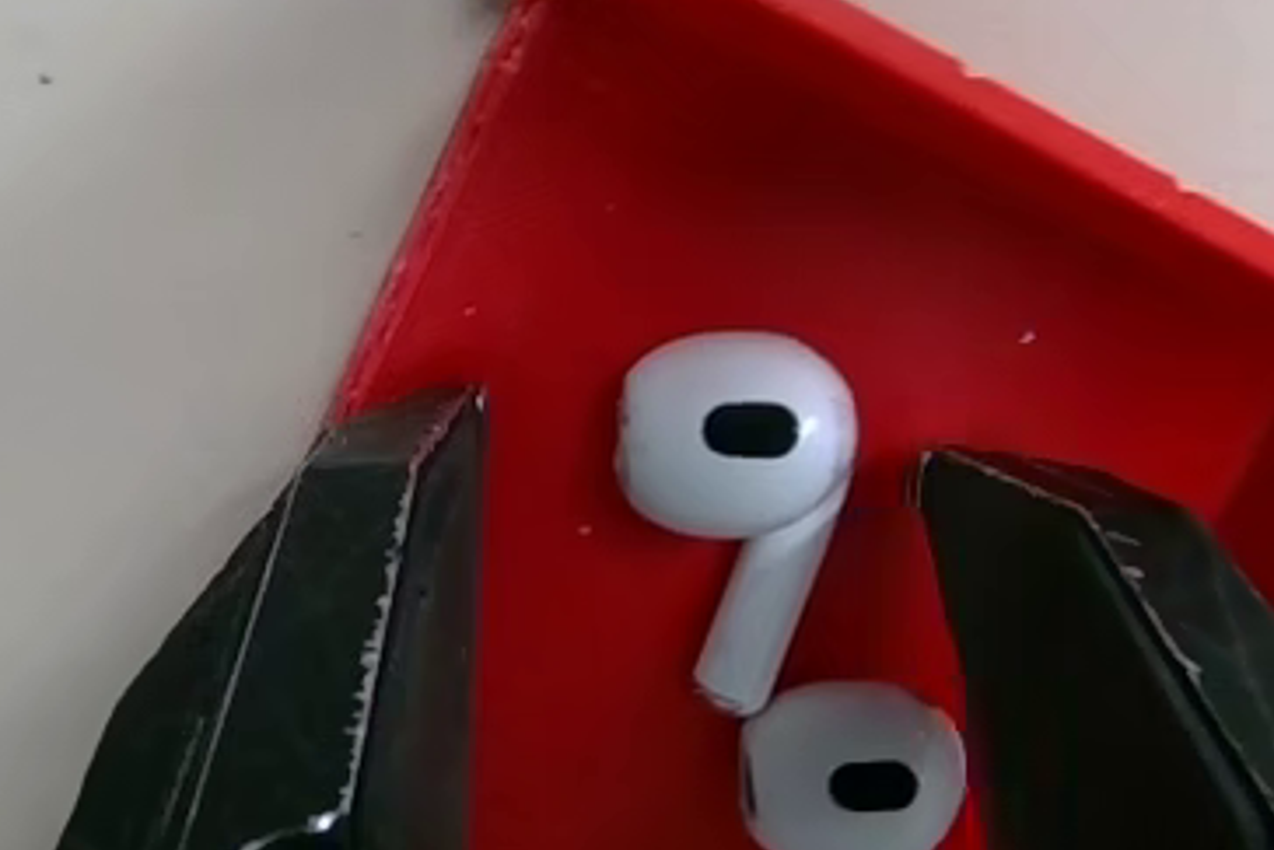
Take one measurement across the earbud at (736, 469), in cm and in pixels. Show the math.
Actual size ≈ 2.8 cm
Edges: (736, 334), (736, 711)
Size in the image = 711 − 334 = 377 px
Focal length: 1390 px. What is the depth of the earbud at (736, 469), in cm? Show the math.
Depth = focal length × actual size ÷ size in the image = 1390 × 2.8 ÷ 377 = 10.3 cm
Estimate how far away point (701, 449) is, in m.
0.096
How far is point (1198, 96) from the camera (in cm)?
10.3
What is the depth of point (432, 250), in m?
0.097
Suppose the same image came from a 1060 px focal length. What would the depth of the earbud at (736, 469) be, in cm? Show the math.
Depth = focal length × actual size ÷ size in the image = 1060 × 2.8 ÷ 377 = 7.9 cm
